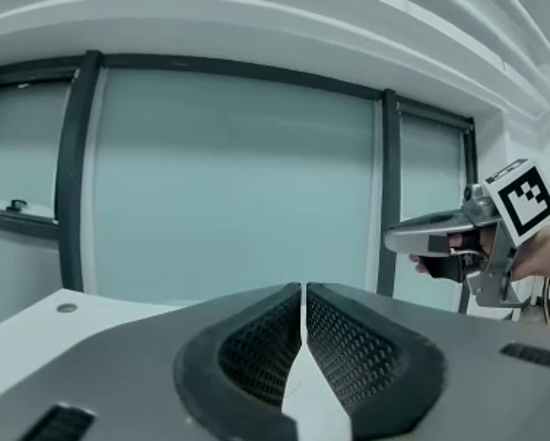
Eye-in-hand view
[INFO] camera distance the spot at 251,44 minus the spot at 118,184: -20 centimeters
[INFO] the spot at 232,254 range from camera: 116 centimeters
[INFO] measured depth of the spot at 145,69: 93 centimeters
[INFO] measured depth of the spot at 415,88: 102 centimeters
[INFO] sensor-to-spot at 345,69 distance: 94 centimeters
